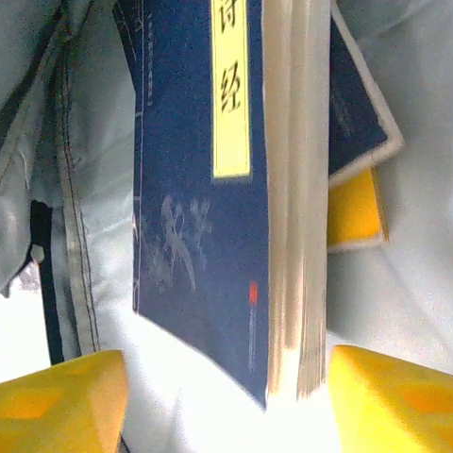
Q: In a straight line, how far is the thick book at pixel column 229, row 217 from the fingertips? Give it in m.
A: 0.060m
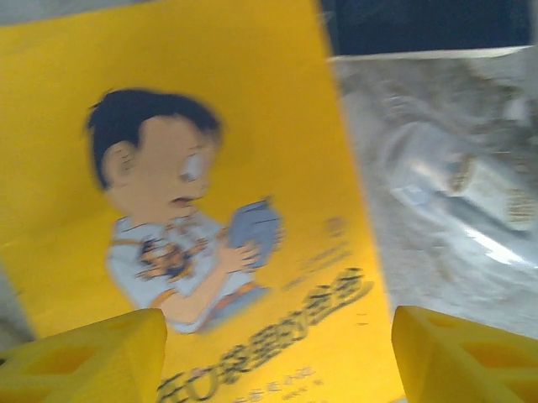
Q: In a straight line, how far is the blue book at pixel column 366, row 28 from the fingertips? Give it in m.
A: 0.141m
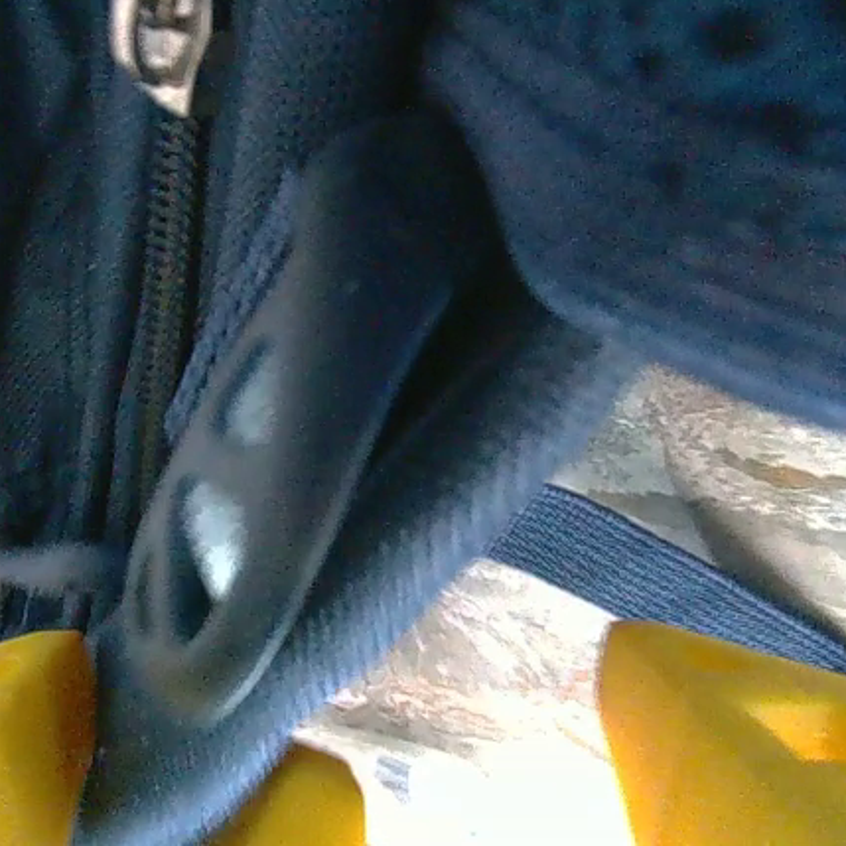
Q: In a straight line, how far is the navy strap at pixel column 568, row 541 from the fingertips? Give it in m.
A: 0.082m
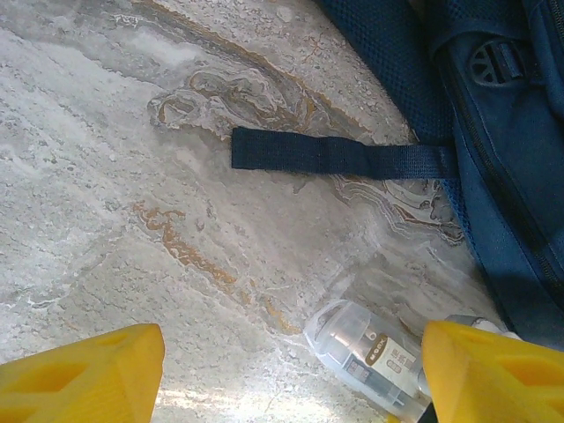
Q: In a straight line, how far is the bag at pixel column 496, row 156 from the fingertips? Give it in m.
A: 0.194m
